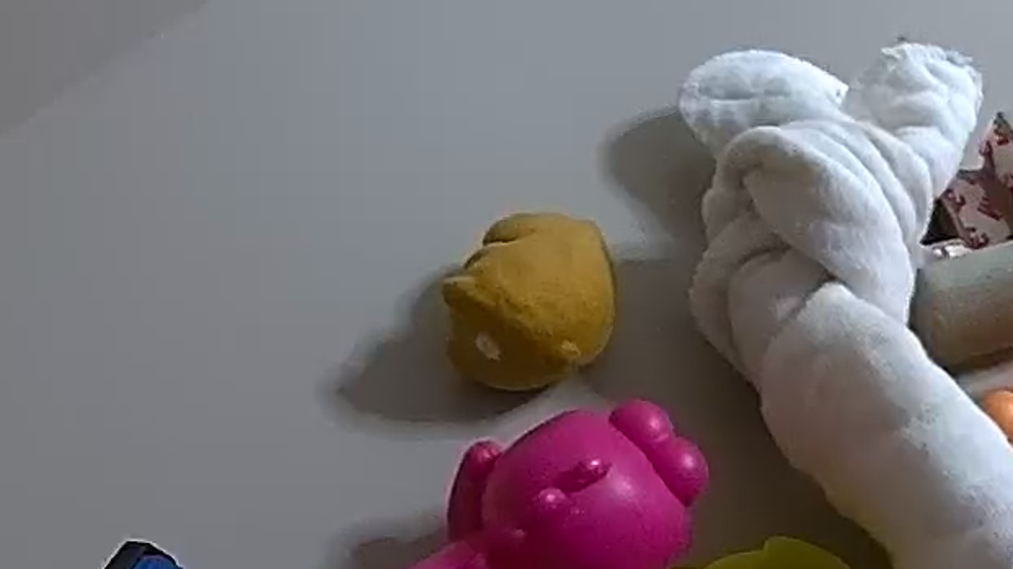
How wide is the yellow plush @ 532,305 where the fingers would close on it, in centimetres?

~3.6 cm.

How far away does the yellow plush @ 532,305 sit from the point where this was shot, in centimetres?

~21.1 cm.

